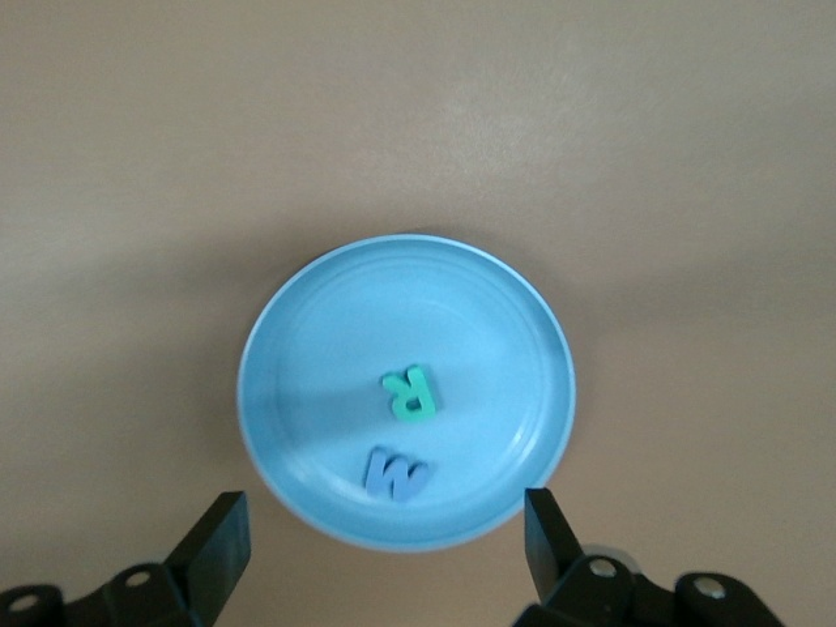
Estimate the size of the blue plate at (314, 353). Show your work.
Physical size: about 19.9 cm
Opposite edges: (237, 393), (575, 393)
Size in the image = 575 - 237 = 338 px
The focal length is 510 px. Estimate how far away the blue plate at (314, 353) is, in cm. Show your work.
Depth = focal length * physical size / size in the image = 510 * 19.9 / 338 = 30.0 cm
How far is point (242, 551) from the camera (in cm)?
14.5
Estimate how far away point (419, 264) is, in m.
0.294
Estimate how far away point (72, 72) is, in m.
0.275
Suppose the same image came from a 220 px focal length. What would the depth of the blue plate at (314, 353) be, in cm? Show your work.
Depth = focal length * physical size / size in the image = 220 * 19.9 / 338 = 13.0 cm
